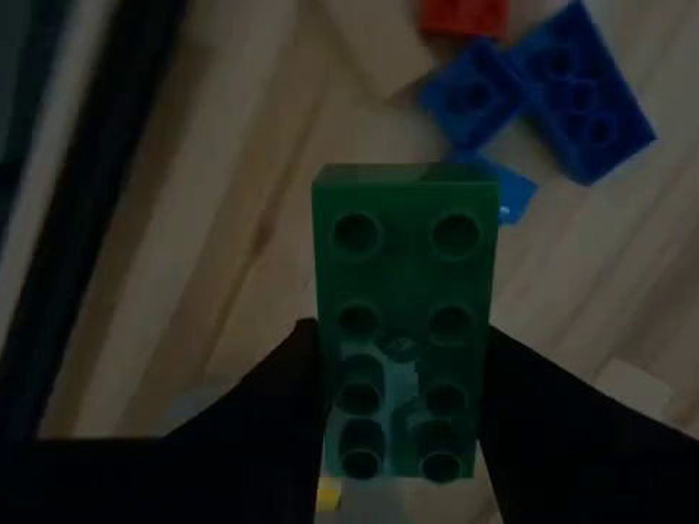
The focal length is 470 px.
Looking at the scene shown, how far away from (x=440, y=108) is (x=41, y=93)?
0.562 ft

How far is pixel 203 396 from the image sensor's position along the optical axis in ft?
0.769

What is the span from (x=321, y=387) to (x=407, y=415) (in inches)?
0.75

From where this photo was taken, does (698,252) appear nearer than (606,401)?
No

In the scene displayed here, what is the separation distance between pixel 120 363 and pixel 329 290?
7.84 inches

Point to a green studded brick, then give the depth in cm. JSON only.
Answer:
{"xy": [405, 277], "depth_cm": 8.1}

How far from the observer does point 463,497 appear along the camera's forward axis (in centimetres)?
26.2

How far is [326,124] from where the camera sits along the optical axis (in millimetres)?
206

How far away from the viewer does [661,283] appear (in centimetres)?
22.4

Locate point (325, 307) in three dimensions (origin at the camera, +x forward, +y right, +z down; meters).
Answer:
(0.085, -0.004, 0.008)

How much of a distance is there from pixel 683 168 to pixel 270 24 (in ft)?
0.634

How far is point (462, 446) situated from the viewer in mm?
93

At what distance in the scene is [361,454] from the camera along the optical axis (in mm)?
96

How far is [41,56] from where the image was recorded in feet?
0.665

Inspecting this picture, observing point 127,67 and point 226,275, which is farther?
point 226,275

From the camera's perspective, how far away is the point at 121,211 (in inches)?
8.61

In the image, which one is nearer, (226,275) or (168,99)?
(168,99)

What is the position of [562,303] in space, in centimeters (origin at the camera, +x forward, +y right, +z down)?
(22.8, 10.5, 2.0)
